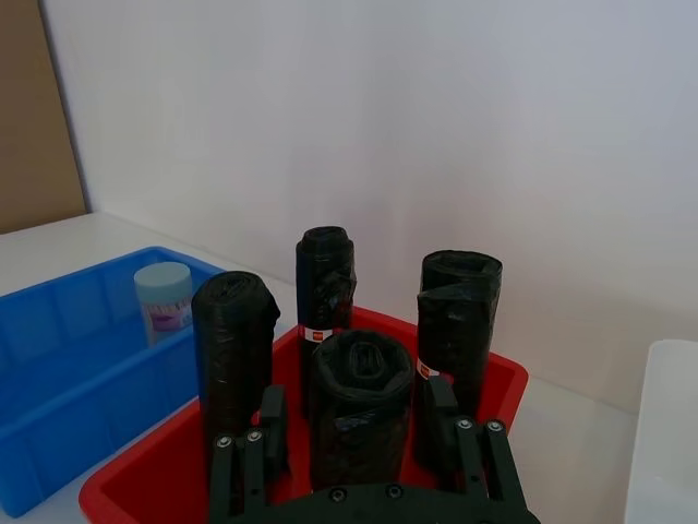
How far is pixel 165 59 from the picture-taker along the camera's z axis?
54.2 cm

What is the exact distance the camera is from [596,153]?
323mm

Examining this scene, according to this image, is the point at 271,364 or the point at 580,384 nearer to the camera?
the point at 271,364

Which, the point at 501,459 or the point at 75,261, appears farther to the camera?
the point at 75,261

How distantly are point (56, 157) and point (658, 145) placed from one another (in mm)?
815

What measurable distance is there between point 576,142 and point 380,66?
183 millimetres

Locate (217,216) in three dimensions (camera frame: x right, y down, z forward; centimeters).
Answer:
(-18.2, -6.4, 60.3)

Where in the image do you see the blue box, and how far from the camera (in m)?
(65, 360), 0.402 m

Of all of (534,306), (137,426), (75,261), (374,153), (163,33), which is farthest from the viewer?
(75,261)

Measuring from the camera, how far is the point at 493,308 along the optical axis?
0.25 meters

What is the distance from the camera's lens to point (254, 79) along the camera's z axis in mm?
479

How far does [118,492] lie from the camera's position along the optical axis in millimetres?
223

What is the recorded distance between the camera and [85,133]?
701 mm

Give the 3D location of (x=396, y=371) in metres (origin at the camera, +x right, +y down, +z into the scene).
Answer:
(0.020, 0.044, 0.173)

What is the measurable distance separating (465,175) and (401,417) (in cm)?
27.4

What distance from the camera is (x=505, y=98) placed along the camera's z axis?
1.132 feet

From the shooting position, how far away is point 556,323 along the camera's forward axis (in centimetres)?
38.7

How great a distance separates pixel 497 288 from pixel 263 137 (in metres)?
0.36
